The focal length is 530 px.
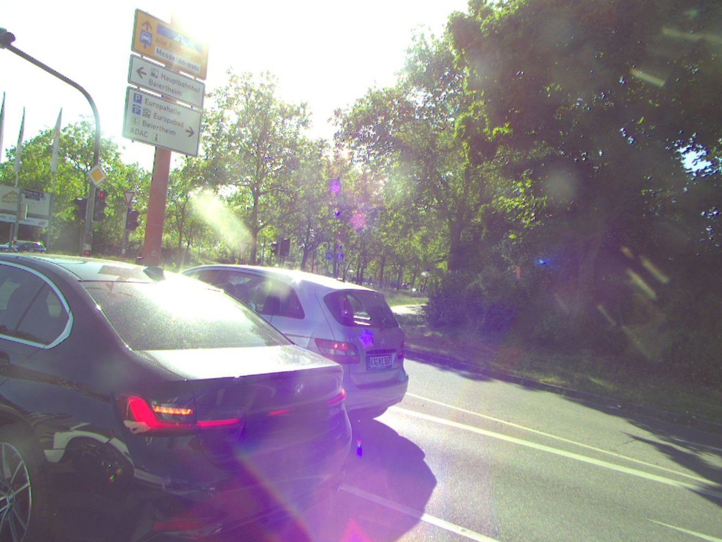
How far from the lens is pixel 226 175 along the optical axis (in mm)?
33449

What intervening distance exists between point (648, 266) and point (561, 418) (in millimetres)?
10447

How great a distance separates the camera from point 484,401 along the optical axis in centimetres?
886

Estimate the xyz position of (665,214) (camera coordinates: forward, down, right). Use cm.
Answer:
(1424, -140, 790)

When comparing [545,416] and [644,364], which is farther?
[644,364]

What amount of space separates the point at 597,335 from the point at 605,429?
247 inches

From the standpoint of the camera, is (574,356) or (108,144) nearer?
(574,356)

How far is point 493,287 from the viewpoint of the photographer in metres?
16.0

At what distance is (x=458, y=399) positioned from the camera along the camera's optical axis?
8.68 m

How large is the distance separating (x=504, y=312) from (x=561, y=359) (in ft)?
8.18

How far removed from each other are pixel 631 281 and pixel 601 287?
2.56 feet

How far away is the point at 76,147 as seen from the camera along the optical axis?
39.5 m

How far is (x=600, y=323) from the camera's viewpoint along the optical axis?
1450cm

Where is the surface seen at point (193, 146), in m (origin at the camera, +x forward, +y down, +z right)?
(13.61, -3.07, -4.30)

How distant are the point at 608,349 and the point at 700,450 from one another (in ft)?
20.3

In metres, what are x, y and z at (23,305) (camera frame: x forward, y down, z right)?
(2.79, 0.18, -1.80)

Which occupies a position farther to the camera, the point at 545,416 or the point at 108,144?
the point at 108,144

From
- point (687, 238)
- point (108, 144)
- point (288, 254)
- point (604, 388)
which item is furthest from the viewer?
point (108, 144)

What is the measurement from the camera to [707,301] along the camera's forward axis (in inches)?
570

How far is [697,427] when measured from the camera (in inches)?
359

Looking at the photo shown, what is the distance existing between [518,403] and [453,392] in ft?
3.51

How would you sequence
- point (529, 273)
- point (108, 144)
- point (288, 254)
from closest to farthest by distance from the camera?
point (529, 273), point (288, 254), point (108, 144)

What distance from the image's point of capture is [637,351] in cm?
1244
